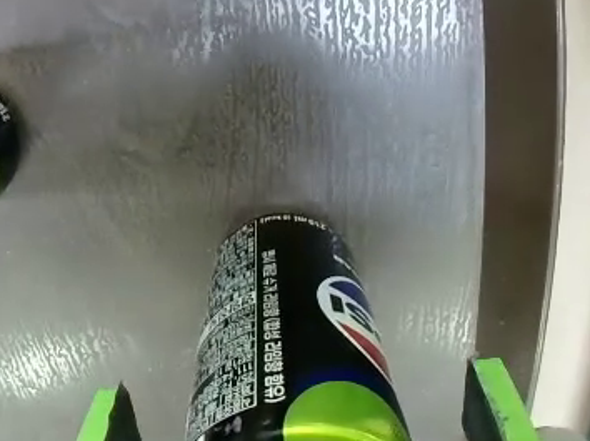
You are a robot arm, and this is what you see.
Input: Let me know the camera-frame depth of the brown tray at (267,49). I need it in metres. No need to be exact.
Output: 0.19 m
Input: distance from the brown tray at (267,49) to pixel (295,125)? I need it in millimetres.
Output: 27 mm
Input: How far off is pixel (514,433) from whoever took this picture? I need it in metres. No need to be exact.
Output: 0.10 m
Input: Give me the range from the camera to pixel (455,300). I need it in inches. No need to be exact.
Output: 9 in
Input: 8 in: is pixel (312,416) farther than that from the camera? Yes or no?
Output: no
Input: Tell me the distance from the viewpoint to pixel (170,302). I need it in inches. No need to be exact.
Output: 9 in
